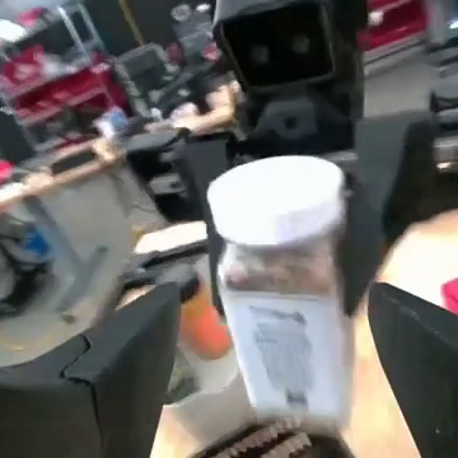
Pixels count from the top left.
**Question:** Along the gripper's pointing direction, how far is the fingertip plane from the jar at (281, 286) in mm? Reply in plain English.
**Answer:** Projected onto the approach axis, the distance from the fingertips to the jar at (281, 286) comes to 25 millimetres.

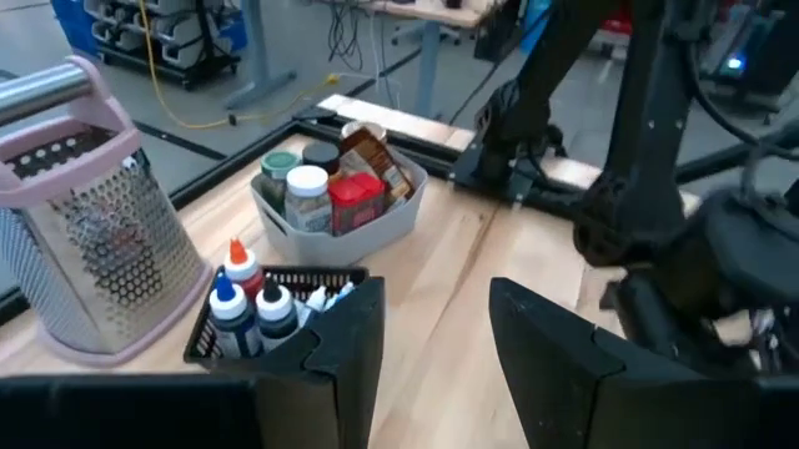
**Question:** Along the gripper's pointing direction, how far is the fingertip plane from the basket at (201, 337) in mm? Reply in plain English.
**Answer:** Projected onto the approach axis, the distance from the fingertips to the basket at (201, 337) comes to 209 millimetres.

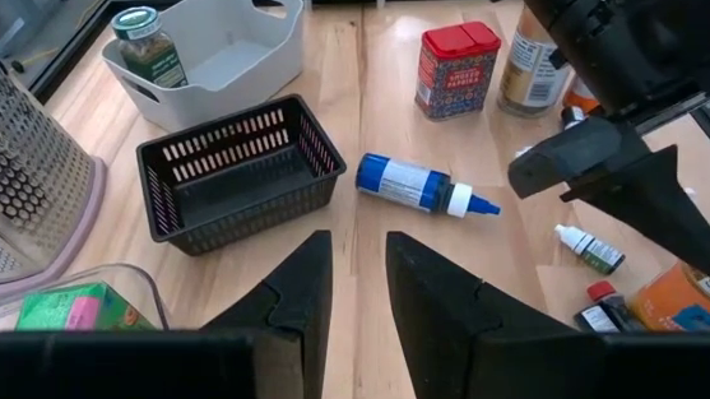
**Question:** Along the gripper's pointing direction, how far is the fingertip plane from the green-capped jar in mm? Reply in plain English.
**Answer:** Projected onto the approach axis, the distance from the fingertips to the green-capped jar comes to 336 millimetres.

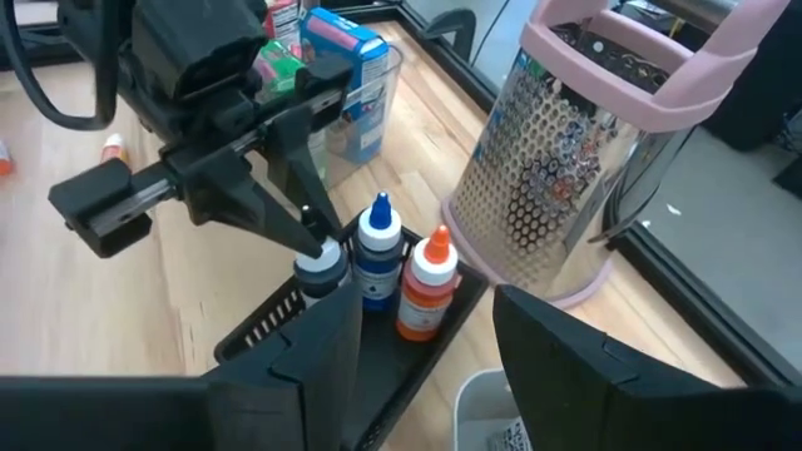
**Question:** Along the gripper's pointing direction, how far is the fingertip plane from the blue-tipped bottle at (375, 256) in mm? Reply in plain English.
**Answer:** Projected onto the approach axis, the distance from the fingertips to the blue-tipped bottle at (375, 256) comes to 147 millimetres.

